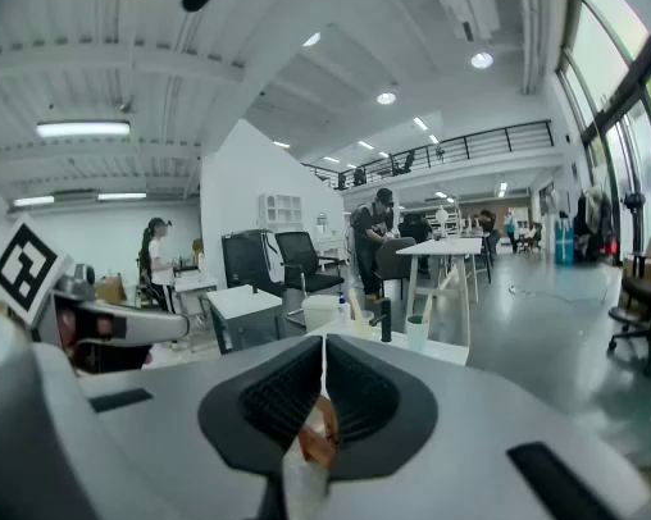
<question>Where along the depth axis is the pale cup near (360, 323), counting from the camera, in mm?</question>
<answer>777 mm</answer>
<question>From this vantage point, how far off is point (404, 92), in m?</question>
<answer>4.425 m</answer>
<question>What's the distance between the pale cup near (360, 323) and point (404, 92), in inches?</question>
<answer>270.4 in</answer>
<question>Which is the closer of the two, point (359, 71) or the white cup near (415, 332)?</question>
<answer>the white cup near (415, 332)</answer>
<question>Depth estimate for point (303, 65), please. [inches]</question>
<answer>146.2 in</answer>
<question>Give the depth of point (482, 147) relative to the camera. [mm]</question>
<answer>3959 mm</answer>
